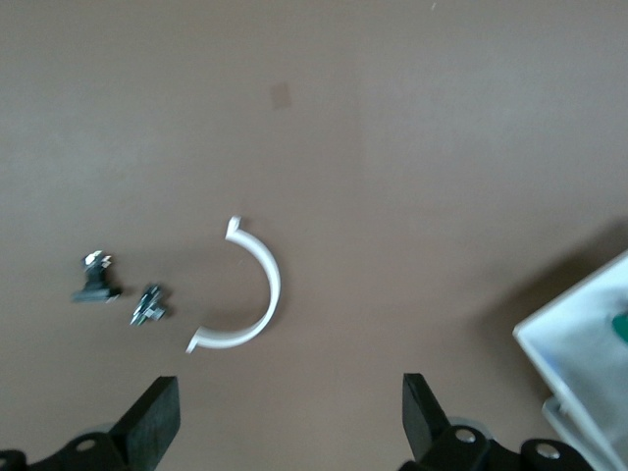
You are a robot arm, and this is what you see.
**The white curved clip located at 206,338 — depth? Answer in a sentence.**
The camera is 527 millimetres from the white curved clip located at 206,338.

**How far do I shift left or right to line up with the white curved clip located at 206,338? Reply in plain English.**
Roughly 144 millimetres to the left for the white curved clip located at 206,338.

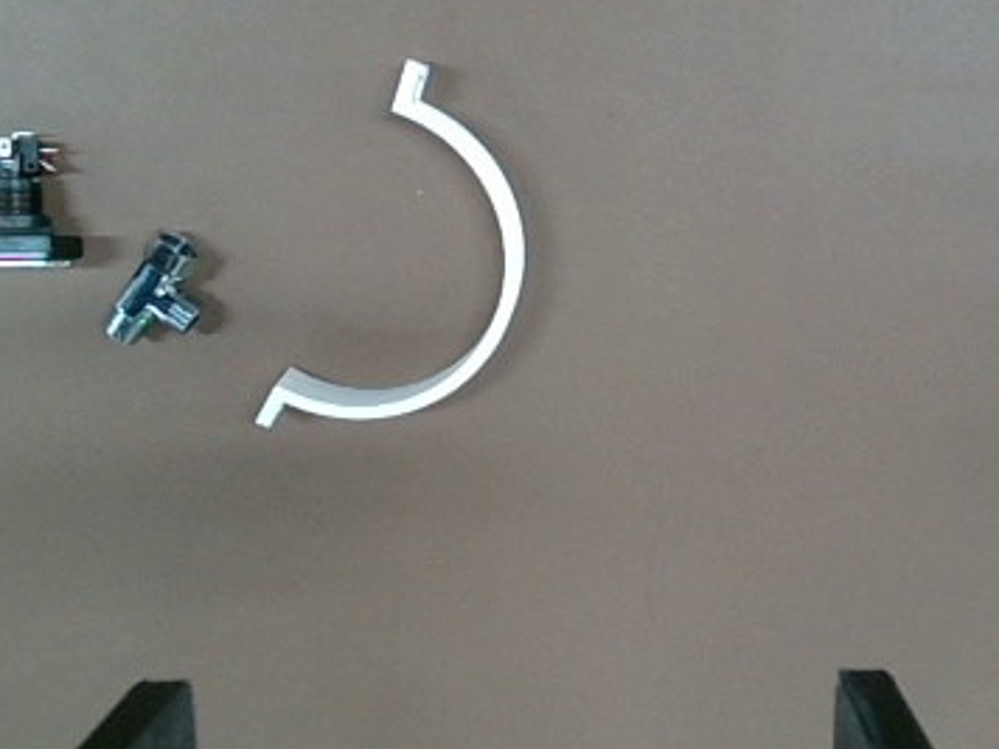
**The white curved clip located at 304,391 — depth? Answer in a sentence.**
The camera is 543 millimetres from the white curved clip located at 304,391.

**How far do I shift left or right to line up with the white curved clip located at 304,391? Reply in plain English.**
Roughly 133 millimetres to the left for the white curved clip located at 304,391.

